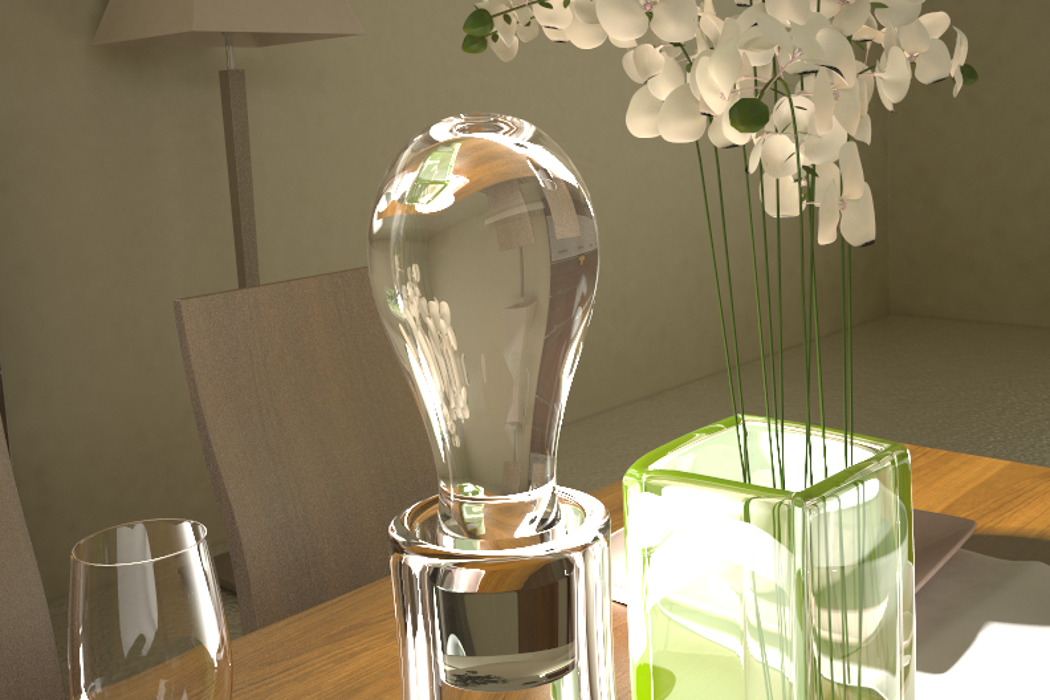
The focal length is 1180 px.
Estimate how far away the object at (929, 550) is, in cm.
105.7
